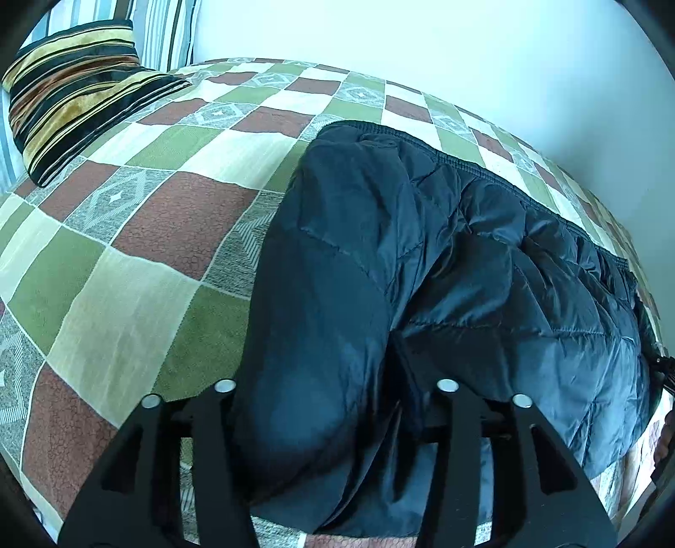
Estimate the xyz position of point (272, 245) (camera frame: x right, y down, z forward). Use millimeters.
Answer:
(-29, -12, 115)

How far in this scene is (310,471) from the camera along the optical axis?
67mm

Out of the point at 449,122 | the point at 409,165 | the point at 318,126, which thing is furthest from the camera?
the point at 449,122

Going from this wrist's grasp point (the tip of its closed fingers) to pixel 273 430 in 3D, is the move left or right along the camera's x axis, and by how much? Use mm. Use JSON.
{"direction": "left", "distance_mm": 20}

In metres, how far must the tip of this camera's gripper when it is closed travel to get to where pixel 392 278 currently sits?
0.043

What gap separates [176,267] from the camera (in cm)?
15.4

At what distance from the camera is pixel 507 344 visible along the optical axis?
0.422 feet

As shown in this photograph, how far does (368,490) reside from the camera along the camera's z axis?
7.9cm

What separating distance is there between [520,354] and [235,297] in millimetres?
179

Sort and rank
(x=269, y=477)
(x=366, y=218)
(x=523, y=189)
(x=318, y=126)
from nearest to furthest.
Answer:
1. (x=269, y=477)
2. (x=366, y=218)
3. (x=318, y=126)
4. (x=523, y=189)

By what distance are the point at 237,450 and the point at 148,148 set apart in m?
0.343

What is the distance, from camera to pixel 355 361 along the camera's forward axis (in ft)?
0.302

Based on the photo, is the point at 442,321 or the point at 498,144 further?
the point at 498,144

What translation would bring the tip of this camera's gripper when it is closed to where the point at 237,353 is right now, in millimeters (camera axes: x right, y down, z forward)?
(-55, 11, 2)

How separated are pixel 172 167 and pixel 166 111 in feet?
0.694

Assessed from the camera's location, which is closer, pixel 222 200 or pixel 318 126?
pixel 222 200

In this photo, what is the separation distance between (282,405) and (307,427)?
11 mm

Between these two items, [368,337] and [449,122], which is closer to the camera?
[368,337]

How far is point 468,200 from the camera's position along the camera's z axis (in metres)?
0.196

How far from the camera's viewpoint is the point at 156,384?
108 mm

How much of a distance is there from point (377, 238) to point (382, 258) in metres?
0.011

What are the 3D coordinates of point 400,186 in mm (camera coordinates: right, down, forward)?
(39, -54, 156)

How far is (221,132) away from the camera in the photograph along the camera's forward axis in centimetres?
27.2

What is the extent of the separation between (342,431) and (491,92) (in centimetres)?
84.0

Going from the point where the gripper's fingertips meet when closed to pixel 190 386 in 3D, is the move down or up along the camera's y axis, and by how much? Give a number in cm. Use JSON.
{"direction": "down", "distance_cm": 2.7}

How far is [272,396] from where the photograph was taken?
0.074 m

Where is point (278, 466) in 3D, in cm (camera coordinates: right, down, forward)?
(-1.9, 6.0, 6.3)
